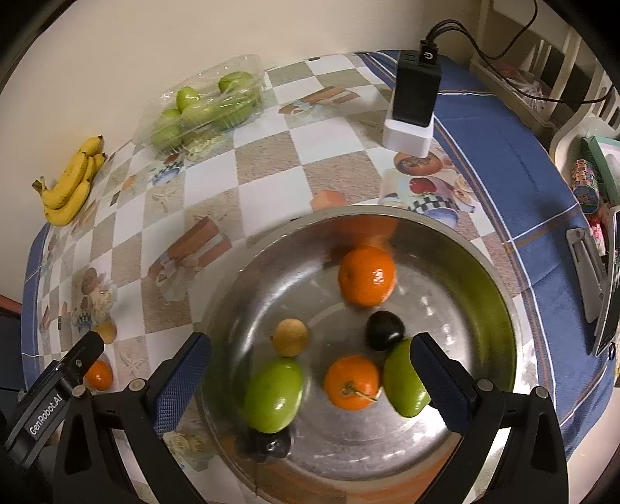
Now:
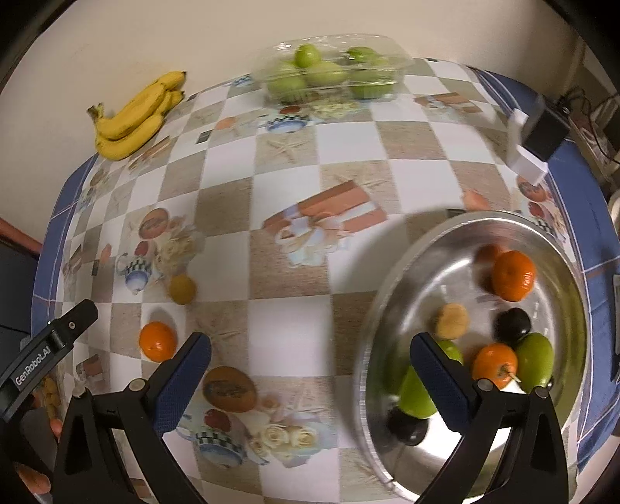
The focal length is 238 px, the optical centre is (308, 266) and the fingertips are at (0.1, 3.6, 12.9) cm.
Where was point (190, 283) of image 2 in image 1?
[112, 327]
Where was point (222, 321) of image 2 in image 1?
[133, 354]
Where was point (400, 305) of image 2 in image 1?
[237, 327]
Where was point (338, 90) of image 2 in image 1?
[210, 124]
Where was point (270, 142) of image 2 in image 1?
[154, 195]
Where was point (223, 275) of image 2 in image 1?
[129, 317]
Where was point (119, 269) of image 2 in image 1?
[73, 321]
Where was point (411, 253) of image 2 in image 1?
[230, 278]
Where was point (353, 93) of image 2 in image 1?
[218, 125]
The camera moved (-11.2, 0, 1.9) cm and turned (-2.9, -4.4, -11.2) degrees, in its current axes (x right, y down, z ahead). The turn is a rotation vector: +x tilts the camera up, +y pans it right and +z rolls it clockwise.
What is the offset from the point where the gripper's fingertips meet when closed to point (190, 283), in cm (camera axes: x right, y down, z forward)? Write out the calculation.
Match in image 1: (112, 327)
Lens distortion: too large to triangulate
Estimated depth ≈ 18.9 cm
Right of the camera ≈ -10.4 cm
Down from the camera ≈ 1.5 cm
From the fingertips = (right, down, depth) - fingertips = (-10.4, 1.5, 18.9) - (0.1, 3.6, 12.9) = (-10.5, -2.1, 6.0) cm
Would closing now pinch that exact spot? no
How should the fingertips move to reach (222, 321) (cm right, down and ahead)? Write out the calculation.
Match in image 1: (133, 354)
Lens distortion: too large to triangulate
Estimated depth ≈ 18.9 cm
Right of the camera ≈ -7.4 cm
Down from the camera ≈ 4.7 cm
From the fingertips = (right, down, depth) - fingertips = (-7.4, 4.7, 18.9) - (0.1, 3.6, 12.9) = (-7.5, 1.1, 6.0) cm
Would closing now pinch that exact spot? no
